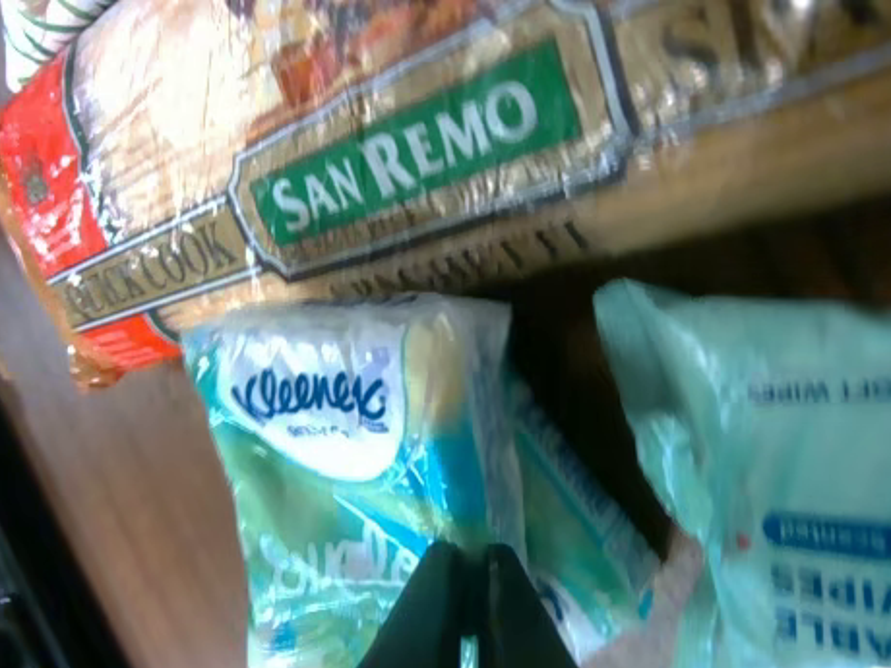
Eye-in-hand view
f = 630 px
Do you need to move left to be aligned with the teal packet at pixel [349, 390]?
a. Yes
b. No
a.
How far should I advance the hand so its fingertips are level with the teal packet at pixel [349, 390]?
12 mm
